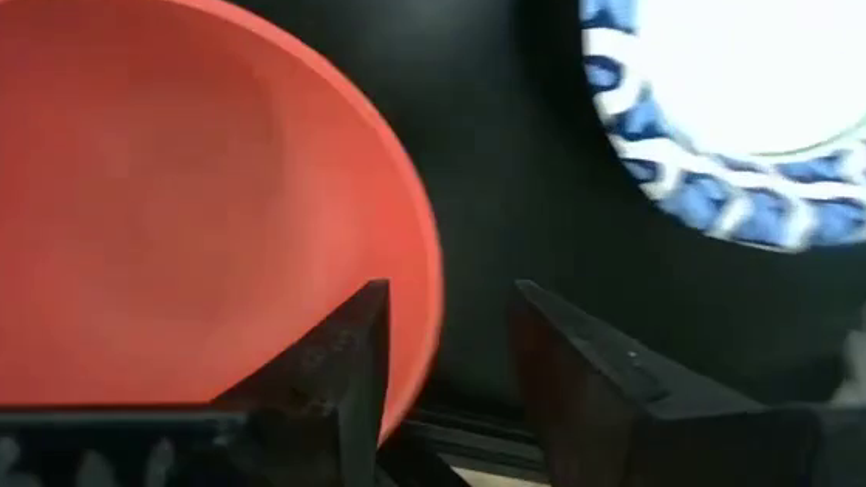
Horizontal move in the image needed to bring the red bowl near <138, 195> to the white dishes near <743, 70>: right.
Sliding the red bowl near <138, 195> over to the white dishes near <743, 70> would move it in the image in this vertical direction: up.
